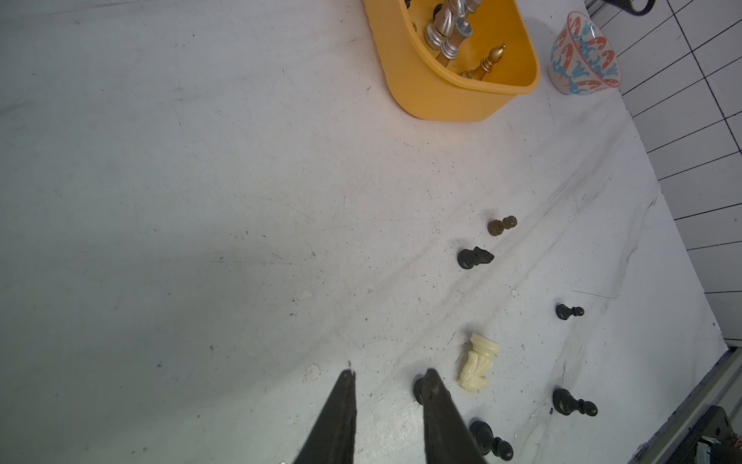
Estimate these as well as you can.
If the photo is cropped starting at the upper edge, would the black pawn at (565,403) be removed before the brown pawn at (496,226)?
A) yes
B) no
B) no
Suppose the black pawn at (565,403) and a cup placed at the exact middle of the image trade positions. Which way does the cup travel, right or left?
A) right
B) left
A) right
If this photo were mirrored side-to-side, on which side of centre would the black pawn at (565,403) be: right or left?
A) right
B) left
B) left
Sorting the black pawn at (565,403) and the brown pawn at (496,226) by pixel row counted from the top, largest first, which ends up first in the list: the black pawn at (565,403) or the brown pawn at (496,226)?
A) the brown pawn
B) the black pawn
B) the black pawn
